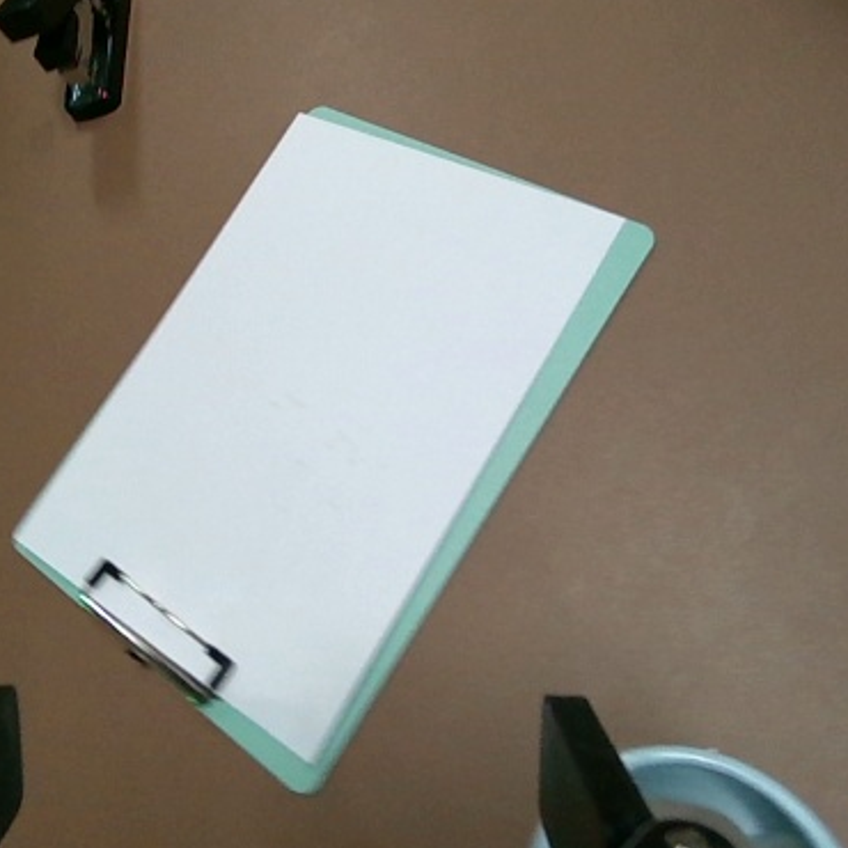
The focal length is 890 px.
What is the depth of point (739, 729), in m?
0.340
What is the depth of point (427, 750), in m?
0.377
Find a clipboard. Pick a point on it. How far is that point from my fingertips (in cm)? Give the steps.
Where the fingertips would meet: at (288, 714), depth ≈ 16.4 cm
Clipboard: at (287, 473), depth ≈ 44.6 cm
Forward = object depth − fingertip depth = 44.6 − 16.4 = 28.2 cm
Right of the fingertips ≈ -1.9 cm
Down from the fingertips ≈ -1.9 cm
Distance = √(forward² + right² + down²) = √(28.2² + (-1.9)² + (-1.9)²) = 28.3 cm
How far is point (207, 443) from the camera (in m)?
0.469
